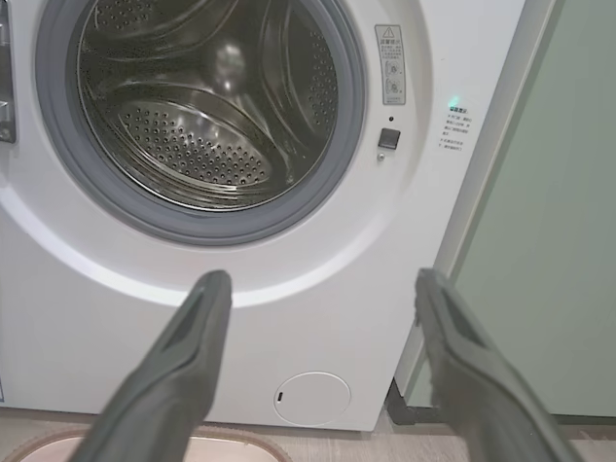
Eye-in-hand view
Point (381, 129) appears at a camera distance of 537 mm.
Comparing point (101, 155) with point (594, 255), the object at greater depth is point (594, 255).
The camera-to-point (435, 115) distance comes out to 513 mm.
